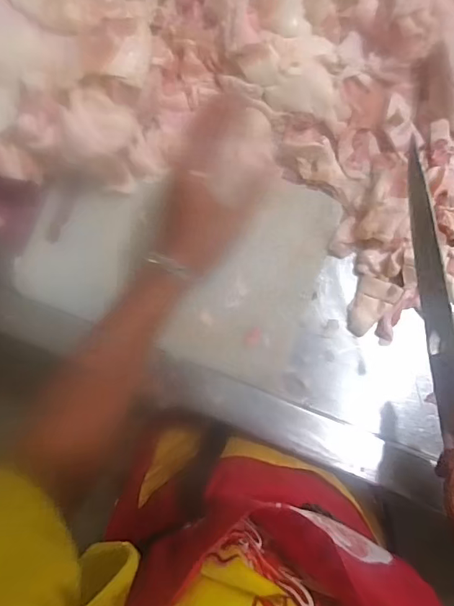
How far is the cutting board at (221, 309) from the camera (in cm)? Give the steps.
Edges: (12, 274), (319, 274)
Real size ≈ 36.6 cm
Size in pixels = 319 − 12 = 307 px
Focal length ≈ 460 px
Depth = focal length × real size ÷ size in pixels = 460 × 36.6 ÷ 307 = 54.8 cm
